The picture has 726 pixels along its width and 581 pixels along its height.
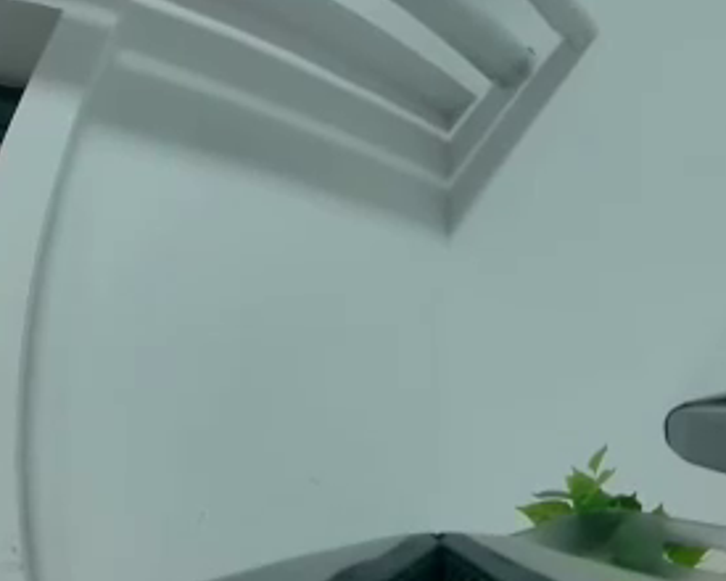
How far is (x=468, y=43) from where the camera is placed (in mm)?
915

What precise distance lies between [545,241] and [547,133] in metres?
0.29

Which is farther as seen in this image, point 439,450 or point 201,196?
point 439,450

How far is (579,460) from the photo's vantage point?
2.232 feet

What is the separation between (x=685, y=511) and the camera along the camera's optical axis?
48.4cm

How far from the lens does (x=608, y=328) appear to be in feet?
2.27

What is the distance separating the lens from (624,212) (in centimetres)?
70.4

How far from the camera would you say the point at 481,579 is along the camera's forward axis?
0.07 metres

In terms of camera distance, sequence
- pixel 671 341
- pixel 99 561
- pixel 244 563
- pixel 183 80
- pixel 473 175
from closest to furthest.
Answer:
pixel 99 561 → pixel 671 341 → pixel 244 563 → pixel 183 80 → pixel 473 175

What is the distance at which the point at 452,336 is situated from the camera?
3.432 feet

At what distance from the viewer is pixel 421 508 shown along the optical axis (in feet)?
2.93

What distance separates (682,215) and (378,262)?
0.67m

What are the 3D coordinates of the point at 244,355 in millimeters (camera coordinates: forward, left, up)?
(747, 226, -119)

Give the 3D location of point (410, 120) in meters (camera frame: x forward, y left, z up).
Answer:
(1.148, -0.129, 0.508)

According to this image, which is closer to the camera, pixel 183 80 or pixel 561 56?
pixel 183 80

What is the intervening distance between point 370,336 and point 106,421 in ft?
1.83

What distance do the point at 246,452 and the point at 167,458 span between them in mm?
143

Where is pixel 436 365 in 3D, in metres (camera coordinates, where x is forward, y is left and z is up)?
(1.021, -0.193, -0.198)

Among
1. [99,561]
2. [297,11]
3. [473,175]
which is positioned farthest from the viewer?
[473,175]

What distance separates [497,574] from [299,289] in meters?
0.79

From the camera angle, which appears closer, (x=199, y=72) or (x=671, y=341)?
(x=671, y=341)

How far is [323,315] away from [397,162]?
493 millimetres

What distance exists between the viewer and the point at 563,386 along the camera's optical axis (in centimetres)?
74.8
